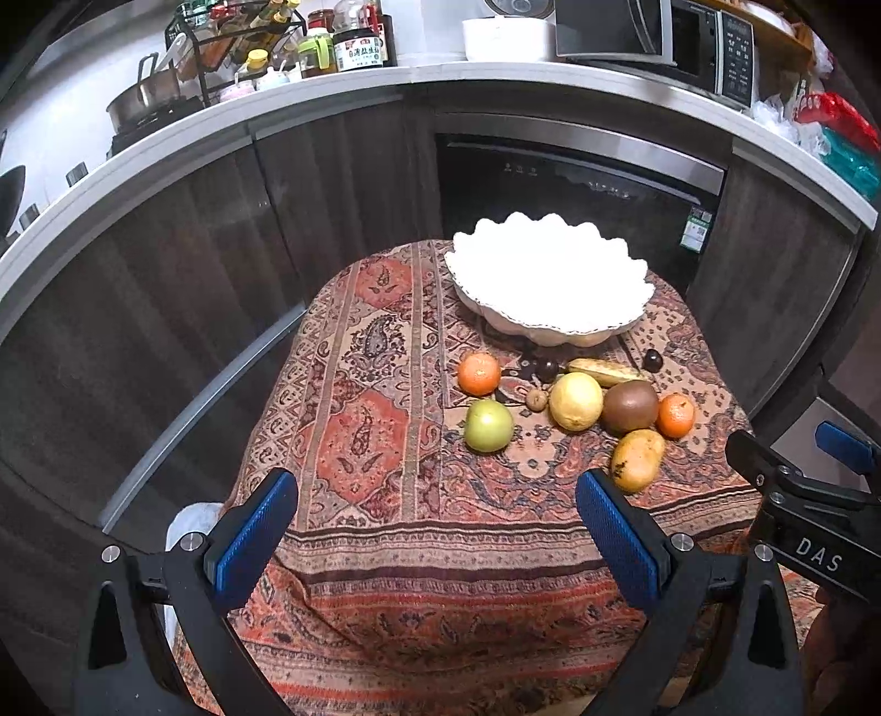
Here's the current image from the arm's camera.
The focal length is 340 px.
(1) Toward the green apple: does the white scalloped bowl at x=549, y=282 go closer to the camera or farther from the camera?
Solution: closer
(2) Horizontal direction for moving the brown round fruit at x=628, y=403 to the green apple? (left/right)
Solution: left
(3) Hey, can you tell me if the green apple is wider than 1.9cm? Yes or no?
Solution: yes
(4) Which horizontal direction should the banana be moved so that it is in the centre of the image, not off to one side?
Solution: left
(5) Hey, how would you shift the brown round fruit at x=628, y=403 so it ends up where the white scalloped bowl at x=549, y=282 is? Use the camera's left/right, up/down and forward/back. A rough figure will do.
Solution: 1cm left / 17cm up / 19cm forward
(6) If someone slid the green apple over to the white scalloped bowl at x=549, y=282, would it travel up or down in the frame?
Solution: up
